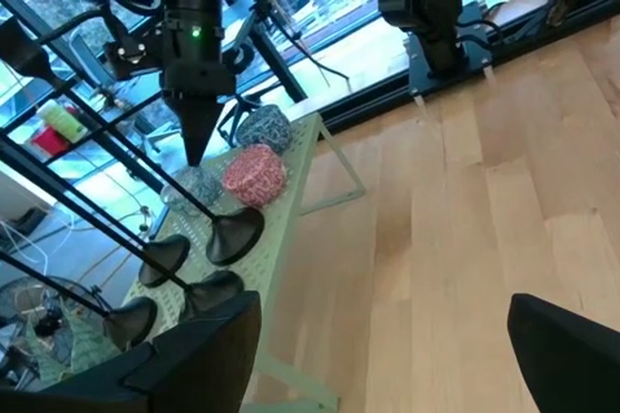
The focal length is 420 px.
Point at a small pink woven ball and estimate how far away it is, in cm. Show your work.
Position in the image: (255, 172)
Edge pixels: (236, 196), (277, 155)
Apparent span = sqrt((277 - 236)**2 + (196 - 155)**2) = 58 px
True span ~ 5.8 cm
Depth = focal length * true span / apparent span = 420 * 5.8 / 58 = 42.0 cm
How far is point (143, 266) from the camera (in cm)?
47.0
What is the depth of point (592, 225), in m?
0.387
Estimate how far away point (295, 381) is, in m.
0.353
